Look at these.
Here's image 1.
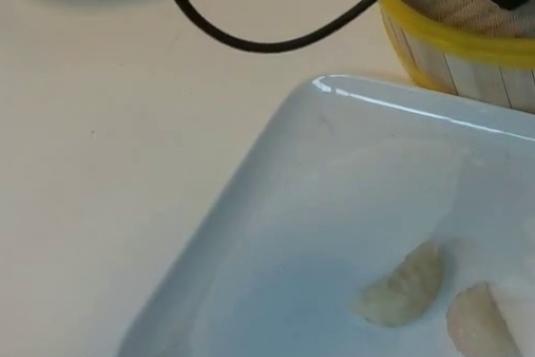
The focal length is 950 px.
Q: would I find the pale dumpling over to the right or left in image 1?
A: right
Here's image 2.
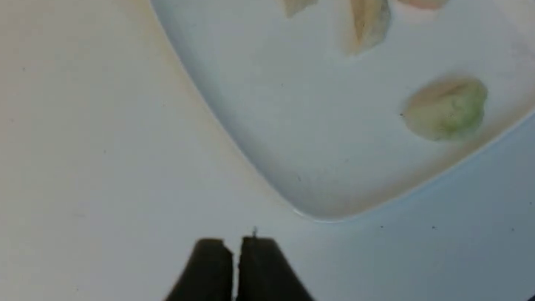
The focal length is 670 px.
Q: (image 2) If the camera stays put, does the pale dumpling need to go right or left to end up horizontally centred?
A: left
